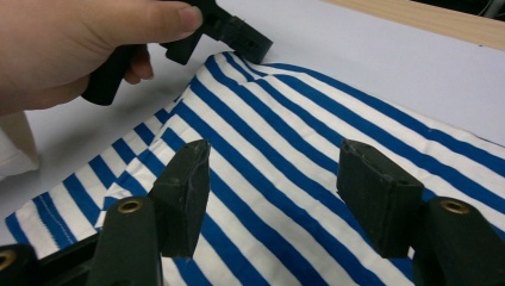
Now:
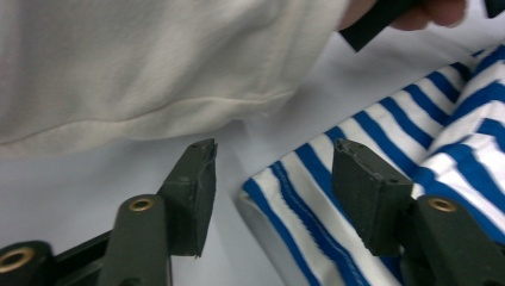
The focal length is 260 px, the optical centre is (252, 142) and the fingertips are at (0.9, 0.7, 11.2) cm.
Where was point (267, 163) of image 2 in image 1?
[36, 195]
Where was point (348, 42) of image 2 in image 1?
[93, 102]
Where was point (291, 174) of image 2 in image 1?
[55, 199]
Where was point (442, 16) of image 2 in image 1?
[141, 74]
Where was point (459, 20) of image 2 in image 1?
[151, 76]
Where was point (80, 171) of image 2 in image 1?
out of view
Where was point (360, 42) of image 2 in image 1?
[107, 98]
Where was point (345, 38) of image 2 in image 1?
[89, 100]
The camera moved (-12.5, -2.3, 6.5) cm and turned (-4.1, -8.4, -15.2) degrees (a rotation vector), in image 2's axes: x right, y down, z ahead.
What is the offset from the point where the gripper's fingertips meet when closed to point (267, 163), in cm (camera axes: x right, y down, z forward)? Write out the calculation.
Match in image 1: (36, 195)
Lens distortion: small
Without the rotation = (36, 195) rotated by (4.1, 8.4, 15.2) degrees = (91, 124)
Disparity in x = 91 - 267 = -176 px
Pixels from centre = 91 - 252 = -161 px
Depth = (focal length × move right - pixels from centre × move ahead) / disparity = (260 × (-12.5) - (-161) × 6.5) / (-176) = (-3250 - (-1046.5)) / (-176) = -2203.5 / (-176) = 12.5 cm
Right of the camera = (x - centre x) × depth / focal length = (267 - 252) × 12.5 / 260 = 0.7 cm
Down from the camera = (y - centre y) × depth / focal length = (163 - 142) × 12.5 / 260 = 1.0 cm
Offset = (right, down, depth) - fingertips = (0.7, 1.0, 12.5) - (0.9, 0.7, 11.2) = (-0.2, 0.3, 1.3) cm
If I closed now, would that point be between the fingertips? maybe
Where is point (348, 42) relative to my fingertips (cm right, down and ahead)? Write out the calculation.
Match in image 1: (93, 102)
Lens distortion: small
Without the rotation = (93, 102) rotated by (4.1, 8.4, 15.2) degrees = (156, 53)
Disparity in x = 156 - 348 = -192 px
Pixels from centre = 156 - 252 = -96 px
Depth = (focal length × move right - pixels from centre × move ahead) / disparity = (260 × (-12.5) - (-96) × 6.5) / (-192) = (-3250 - (-624)) / (-192) = -2626 / (-192) = 13.7 cm
Right of the camera = (x - centre x) × depth / focal length = (348 - 252) × 13.7 / 260 = 5.1 cm
Down from the camera = (y - centre y) × depth / focal length = (42 - 142) × 13.7 / 260 = -5.3 cm
Offset = (right, down, depth) - fingertips = (5.1, -5.3, 13.7) - (0.9, 0.7, 11.2) = (4.2, -6.0, 2.5) cm
If I closed now, would that point be between the fingertips? no
